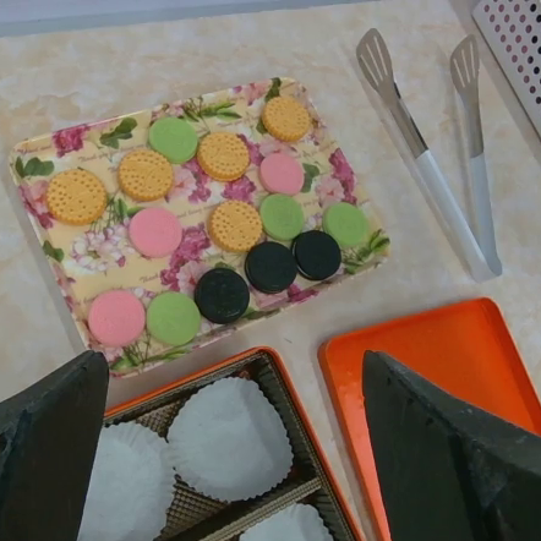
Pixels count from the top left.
Input: If the gripper heads right from where it is now, is it moving away from the orange cookie located at (77, 201)? (yes/no)
Output: Yes.
Input: Which sideways move, left or right, gets the gripper away from the floral tray located at (96, 262)?
Output: right
Input: What is the camera-frame offset (left/right, up/down, forward/back) of the orange cookie located at (77, 201) relative to the black cookie located at (222, 290)? Answer in millimeters.
Output: 117 to the left, 72 up, 10 back
